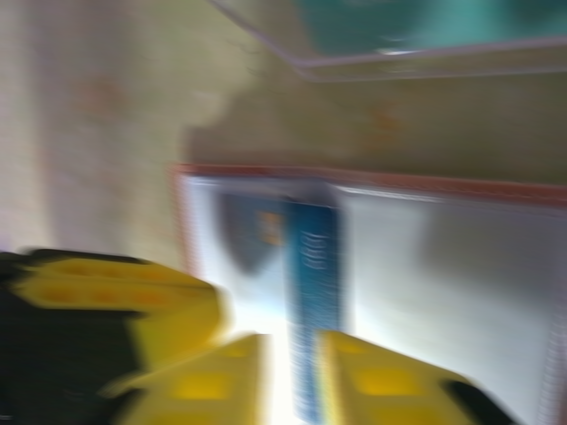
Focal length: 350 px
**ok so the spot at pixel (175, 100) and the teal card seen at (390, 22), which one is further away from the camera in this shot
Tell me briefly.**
The farther one is the spot at pixel (175, 100).

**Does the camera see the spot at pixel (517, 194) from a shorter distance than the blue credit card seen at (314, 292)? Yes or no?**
Yes.

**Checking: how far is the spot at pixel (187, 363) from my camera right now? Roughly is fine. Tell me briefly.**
Roughly 7 cm from the viewpoint.

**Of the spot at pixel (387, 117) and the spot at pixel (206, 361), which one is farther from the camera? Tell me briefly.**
The spot at pixel (387, 117) is further away.

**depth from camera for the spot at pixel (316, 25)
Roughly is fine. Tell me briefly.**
10 cm from the camera.

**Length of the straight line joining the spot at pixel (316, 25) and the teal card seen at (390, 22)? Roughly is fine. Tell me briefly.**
Straight line: 2 cm.

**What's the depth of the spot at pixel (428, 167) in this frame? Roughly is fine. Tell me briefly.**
Maybe 9 cm.

